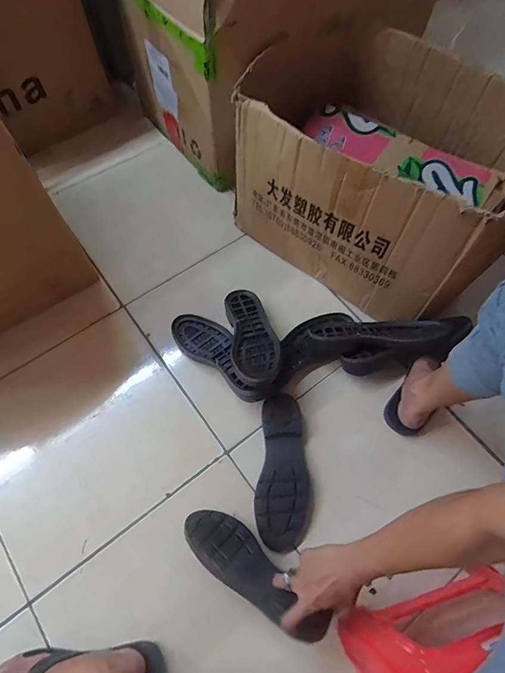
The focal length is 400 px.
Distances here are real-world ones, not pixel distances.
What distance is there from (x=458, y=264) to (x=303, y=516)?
1.705 feet

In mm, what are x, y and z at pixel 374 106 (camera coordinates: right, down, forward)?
(327, -618, 1073)

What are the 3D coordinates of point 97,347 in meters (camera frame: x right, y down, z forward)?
(-0.353, 0.025, 0.914)

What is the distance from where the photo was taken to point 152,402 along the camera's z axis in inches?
32.03

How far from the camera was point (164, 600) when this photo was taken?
2.179 ft

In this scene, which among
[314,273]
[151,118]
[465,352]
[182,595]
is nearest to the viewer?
[465,352]

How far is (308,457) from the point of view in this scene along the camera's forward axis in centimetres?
76.2

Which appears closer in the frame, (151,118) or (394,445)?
(394,445)

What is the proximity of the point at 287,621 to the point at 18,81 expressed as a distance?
1.269 meters

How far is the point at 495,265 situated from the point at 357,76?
2.023 ft

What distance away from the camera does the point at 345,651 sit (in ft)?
2.046

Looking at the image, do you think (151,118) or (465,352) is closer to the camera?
(465,352)

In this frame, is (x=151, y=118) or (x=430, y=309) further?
(x=151, y=118)

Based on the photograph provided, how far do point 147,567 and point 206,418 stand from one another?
10.72 inches

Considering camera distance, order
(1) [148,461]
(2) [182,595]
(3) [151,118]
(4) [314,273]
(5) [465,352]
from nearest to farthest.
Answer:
(5) [465,352]
(2) [182,595]
(1) [148,461]
(4) [314,273]
(3) [151,118]

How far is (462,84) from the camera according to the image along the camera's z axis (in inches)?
31.88

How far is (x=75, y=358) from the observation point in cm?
90.7

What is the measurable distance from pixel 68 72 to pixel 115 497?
1.048 metres

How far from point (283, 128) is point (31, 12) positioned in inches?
28.67

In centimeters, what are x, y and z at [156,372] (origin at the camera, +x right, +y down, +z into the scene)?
(-20.3, 7.6, 84.3)

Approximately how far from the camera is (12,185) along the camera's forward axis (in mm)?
901

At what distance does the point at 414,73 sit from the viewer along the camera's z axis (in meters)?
0.892

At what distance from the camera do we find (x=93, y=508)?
0.720m
